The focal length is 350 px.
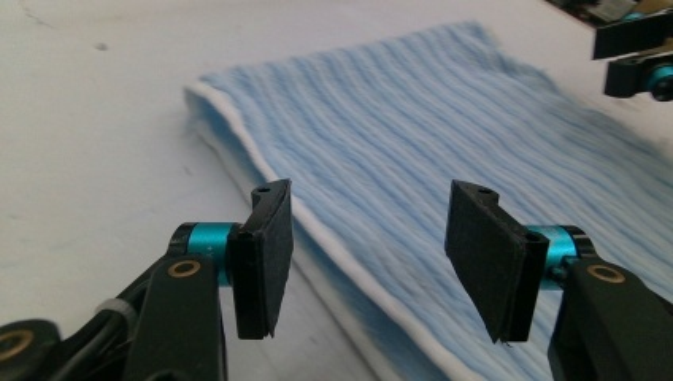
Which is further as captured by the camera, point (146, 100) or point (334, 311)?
point (146, 100)

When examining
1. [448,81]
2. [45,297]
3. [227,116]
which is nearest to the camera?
[45,297]

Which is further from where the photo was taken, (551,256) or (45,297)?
(45,297)

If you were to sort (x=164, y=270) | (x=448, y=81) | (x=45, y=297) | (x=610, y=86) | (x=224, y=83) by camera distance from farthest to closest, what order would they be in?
1. (x=448, y=81)
2. (x=610, y=86)
3. (x=224, y=83)
4. (x=45, y=297)
5. (x=164, y=270)

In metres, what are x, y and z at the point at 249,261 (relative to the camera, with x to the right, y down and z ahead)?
(-0.018, 0.015, 0.072)

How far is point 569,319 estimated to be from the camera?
6.6 cm

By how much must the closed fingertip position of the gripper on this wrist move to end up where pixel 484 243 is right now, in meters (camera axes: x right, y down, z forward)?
(0.027, 0.006, -0.029)

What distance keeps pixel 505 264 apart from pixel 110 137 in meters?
0.163

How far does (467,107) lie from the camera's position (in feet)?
0.787

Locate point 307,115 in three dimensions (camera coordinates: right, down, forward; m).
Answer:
(-0.017, -0.043, 0.194)

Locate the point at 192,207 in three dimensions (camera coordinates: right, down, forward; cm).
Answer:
(-5.9, 0.7, 14.1)

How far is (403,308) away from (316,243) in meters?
0.043

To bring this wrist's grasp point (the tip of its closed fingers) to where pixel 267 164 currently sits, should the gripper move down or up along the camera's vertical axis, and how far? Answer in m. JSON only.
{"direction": "up", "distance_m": 0.020}

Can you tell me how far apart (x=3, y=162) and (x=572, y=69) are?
43.2 centimetres

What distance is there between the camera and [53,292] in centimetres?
10.9

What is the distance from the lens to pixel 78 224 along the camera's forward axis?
125mm

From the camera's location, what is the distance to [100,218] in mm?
128

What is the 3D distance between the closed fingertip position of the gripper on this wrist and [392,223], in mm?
51

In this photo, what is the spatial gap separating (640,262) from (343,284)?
0.552 ft

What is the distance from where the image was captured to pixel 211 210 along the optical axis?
0.465 feet

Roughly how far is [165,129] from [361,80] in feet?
0.412

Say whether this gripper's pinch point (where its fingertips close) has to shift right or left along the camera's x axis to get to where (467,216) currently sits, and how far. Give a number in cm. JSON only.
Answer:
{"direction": "right", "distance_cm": 2.6}

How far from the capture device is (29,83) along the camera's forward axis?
16.0cm

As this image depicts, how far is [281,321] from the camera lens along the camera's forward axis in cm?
12.1

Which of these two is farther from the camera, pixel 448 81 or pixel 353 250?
pixel 448 81

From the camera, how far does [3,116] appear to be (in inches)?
5.72

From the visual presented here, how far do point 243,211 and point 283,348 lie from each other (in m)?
0.057
